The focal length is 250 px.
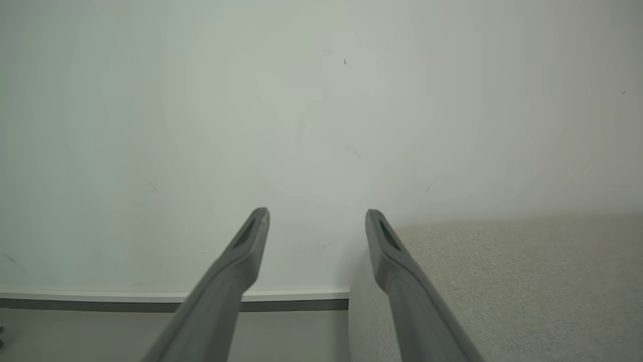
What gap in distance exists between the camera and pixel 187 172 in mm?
511

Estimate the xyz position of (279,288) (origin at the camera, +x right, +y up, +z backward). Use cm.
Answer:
(-10.5, -23.6, -65.5)

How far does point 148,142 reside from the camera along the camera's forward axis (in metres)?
0.48

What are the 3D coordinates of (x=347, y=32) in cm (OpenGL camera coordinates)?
(5.0, 28.3, -40.5)

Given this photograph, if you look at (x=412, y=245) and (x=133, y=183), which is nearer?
(x=412, y=245)

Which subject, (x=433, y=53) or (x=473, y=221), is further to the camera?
(x=473, y=221)

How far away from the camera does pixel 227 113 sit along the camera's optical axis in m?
0.46

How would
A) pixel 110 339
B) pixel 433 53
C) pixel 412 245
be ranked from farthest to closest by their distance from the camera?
pixel 110 339, pixel 433 53, pixel 412 245

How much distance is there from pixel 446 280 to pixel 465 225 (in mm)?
143

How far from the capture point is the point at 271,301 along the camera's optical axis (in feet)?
2.21

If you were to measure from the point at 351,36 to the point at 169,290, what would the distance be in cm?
73.7

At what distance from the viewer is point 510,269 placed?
282mm

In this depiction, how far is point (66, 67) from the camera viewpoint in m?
0.42

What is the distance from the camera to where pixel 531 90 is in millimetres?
438

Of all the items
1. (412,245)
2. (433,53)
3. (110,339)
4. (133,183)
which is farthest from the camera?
(110,339)

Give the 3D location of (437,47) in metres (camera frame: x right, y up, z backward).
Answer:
(0.206, 0.265, -0.413)

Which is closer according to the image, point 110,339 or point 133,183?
point 133,183

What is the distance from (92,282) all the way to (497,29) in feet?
3.55

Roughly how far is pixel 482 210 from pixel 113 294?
97.4cm

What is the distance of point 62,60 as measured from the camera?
0.42 m

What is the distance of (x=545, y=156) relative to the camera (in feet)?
1.63

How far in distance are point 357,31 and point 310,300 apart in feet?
2.05

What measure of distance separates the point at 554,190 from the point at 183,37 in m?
0.82
